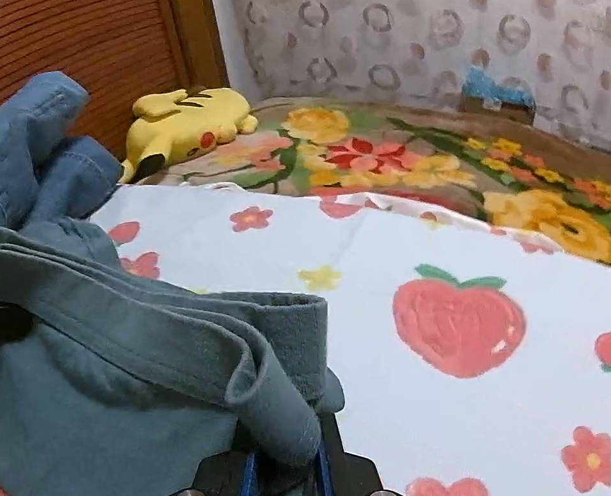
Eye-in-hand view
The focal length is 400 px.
* **distance from camera to the spot at (60, 359) (mm):** 147
* **depth at the spot at (491, 292) (mm):** 205
* **the spot at (477, 8) → the spot at (563, 462) length (mm):** 1575
